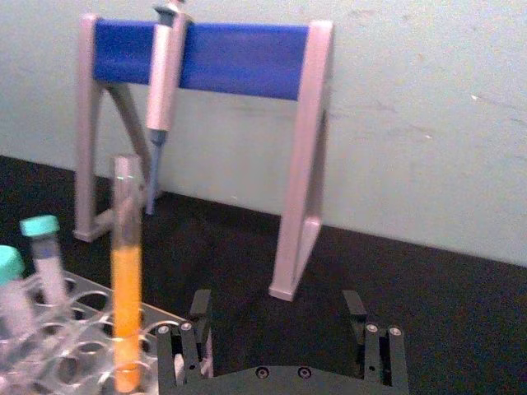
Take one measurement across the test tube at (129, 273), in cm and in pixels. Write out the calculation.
Actual size ≈ 1.9 cm
Opposite edges: (112, 273), (140, 273)
Apparent size = 140 - 112 = 28 px
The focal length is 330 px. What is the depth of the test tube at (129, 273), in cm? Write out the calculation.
Distance from the camera = focal length * actual size / apparent size = 330 * 1.9 / 28 = 22.4 cm
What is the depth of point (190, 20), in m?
0.338
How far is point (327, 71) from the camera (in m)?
0.300
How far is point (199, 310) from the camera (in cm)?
14.5
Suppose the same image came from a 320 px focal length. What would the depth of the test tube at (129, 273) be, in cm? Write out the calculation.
Distance from the camera = focal length * actual size / apparent size = 320 * 1.9 / 28 = 21.7 cm
